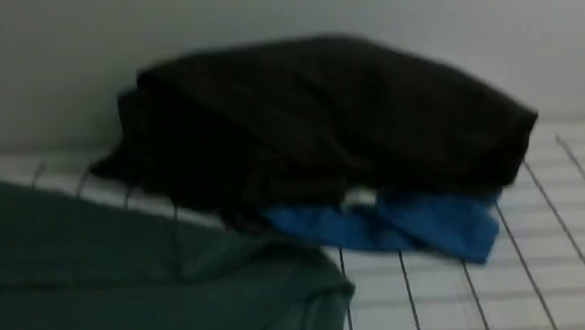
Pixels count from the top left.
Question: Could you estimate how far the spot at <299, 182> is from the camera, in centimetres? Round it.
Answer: The depth is 61 cm.

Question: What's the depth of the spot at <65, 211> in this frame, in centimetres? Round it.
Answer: It's about 63 cm away.

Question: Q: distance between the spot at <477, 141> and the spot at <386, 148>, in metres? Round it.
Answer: That's roughly 0.07 m.

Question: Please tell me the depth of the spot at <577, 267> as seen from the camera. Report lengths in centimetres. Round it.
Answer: About 55 cm from the camera.

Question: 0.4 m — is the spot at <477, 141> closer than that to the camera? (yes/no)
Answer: no

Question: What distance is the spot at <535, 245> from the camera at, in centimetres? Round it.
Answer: Maybe 57 cm.

